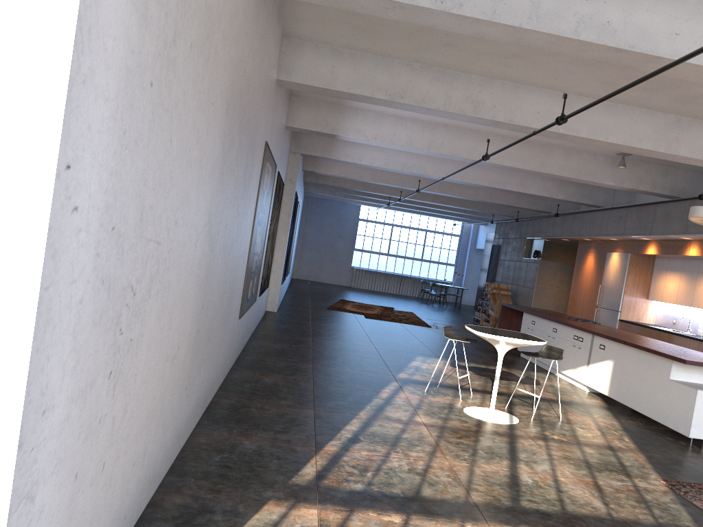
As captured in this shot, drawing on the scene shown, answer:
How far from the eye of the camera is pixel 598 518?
4.29 m

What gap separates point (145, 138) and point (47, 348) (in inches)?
37.6

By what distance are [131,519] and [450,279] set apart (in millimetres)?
24413

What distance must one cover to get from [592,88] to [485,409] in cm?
404

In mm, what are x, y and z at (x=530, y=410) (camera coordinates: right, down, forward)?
(1871, 1638, 7431)

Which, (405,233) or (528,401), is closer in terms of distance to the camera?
(528,401)

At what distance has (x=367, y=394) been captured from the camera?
6.94 metres

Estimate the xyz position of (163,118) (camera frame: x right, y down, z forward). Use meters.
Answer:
(-0.89, -0.66, 2.52)

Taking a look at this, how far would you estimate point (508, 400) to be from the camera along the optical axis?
25.7ft

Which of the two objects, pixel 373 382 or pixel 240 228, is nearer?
pixel 240 228

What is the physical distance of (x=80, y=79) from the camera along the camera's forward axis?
1.63m

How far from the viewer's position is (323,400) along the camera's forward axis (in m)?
6.35

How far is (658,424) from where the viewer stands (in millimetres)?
7823

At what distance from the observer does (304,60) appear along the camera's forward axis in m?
7.25

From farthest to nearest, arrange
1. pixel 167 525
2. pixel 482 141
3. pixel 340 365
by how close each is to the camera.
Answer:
pixel 482 141 > pixel 340 365 > pixel 167 525

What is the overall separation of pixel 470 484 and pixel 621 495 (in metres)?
1.31

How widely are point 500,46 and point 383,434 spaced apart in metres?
4.16

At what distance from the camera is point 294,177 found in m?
13.1

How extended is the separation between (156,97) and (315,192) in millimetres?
20362

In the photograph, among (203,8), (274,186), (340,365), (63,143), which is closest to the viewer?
(63,143)

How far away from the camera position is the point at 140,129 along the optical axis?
7.30ft

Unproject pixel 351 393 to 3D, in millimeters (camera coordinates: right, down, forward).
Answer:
(-294, 1315, 6846)

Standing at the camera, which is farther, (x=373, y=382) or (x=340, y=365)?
(x=340, y=365)
